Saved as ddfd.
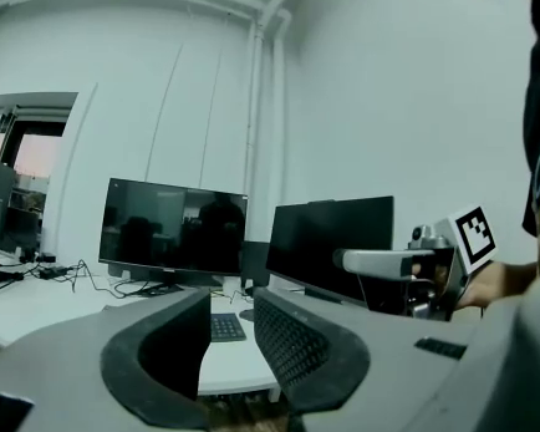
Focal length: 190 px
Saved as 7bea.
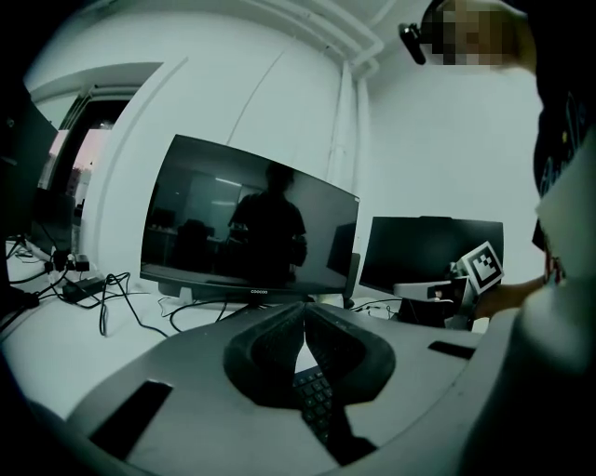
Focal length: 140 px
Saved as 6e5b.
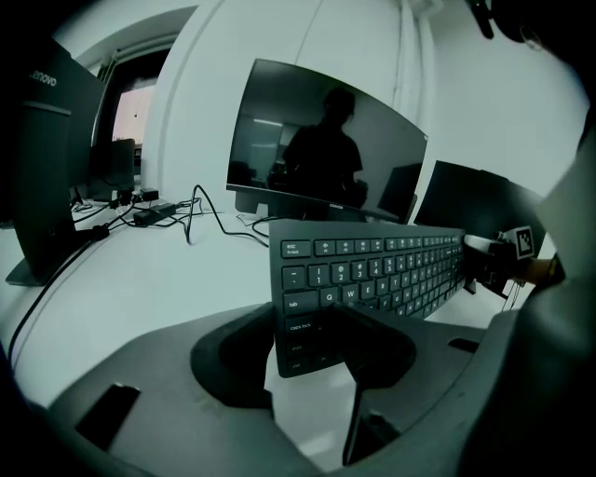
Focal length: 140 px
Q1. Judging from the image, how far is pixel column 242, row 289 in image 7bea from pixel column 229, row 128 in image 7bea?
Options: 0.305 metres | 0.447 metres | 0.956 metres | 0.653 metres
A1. 0.653 metres

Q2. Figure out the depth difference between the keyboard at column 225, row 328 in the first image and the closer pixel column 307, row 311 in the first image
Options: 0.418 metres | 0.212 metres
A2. 0.418 metres

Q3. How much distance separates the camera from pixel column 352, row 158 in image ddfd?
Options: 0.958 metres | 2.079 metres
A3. 0.958 metres

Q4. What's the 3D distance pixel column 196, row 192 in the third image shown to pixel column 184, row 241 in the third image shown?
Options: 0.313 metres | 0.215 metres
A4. 0.313 metres

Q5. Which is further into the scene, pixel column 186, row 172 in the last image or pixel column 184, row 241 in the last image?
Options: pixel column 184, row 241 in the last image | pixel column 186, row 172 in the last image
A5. pixel column 186, row 172 in the last image

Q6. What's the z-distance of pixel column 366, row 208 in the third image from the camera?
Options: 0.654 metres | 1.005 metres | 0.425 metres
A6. 0.425 metres

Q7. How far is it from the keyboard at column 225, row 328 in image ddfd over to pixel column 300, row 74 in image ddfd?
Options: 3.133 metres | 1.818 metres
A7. 1.818 metres

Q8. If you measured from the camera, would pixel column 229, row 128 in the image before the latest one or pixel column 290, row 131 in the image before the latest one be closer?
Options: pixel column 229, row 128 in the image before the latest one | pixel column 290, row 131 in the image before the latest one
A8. pixel column 229, row 128 in the image before the latest one

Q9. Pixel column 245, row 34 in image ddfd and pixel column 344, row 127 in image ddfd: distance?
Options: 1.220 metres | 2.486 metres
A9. 1.220 metres

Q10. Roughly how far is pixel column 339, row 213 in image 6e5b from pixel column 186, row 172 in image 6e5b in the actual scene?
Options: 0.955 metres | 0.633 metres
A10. 0.633 metres

